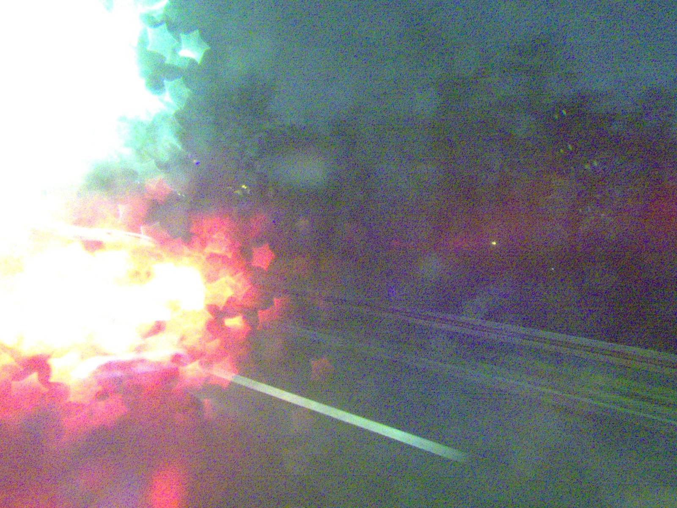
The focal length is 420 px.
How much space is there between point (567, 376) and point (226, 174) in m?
11.1

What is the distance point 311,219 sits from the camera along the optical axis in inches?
844

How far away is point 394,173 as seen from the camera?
29.1 feet

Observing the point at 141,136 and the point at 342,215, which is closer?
the point at 141,136

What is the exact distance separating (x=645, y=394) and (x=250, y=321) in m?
7.41

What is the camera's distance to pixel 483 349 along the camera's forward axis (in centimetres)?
896

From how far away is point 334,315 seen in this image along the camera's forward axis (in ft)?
36.4

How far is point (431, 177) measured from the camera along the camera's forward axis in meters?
8.75

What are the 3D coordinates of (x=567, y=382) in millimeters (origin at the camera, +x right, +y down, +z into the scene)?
(3695, 2001, 6806)

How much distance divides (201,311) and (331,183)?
1905 centimetres

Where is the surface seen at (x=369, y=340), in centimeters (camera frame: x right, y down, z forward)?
(60, 166, 829)

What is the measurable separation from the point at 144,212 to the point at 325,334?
2907cm

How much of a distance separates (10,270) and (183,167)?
32.5 ft

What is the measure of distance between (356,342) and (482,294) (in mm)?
7861

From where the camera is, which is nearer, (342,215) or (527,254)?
(527,254)

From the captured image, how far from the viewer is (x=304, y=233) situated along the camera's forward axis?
74.9 feet

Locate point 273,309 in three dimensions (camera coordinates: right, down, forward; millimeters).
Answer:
(-1642, 1334, 10367)

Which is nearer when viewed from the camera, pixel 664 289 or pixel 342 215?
pixel 664 289

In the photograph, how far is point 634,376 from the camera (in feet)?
26.7

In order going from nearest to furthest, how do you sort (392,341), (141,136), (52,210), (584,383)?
(584,383), (392,341), (141,136), (52,210)

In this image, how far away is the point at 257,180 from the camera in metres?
40.7

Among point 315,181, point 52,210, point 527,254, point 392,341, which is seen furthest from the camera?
point 52,210

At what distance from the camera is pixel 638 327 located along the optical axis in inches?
529
